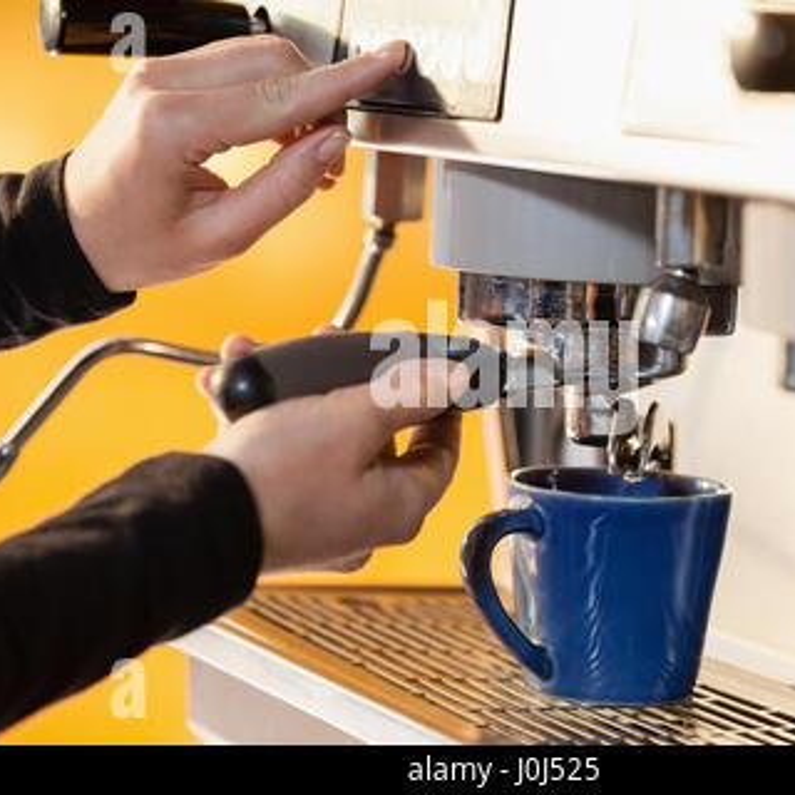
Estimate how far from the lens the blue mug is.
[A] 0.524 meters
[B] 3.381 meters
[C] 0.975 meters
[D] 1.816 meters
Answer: C
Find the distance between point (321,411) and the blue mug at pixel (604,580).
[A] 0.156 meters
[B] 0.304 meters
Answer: A
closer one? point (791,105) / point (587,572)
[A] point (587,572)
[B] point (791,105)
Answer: B
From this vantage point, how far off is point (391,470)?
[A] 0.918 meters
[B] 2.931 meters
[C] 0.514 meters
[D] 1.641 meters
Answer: A
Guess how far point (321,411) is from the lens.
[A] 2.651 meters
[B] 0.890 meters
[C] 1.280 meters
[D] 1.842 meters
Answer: B
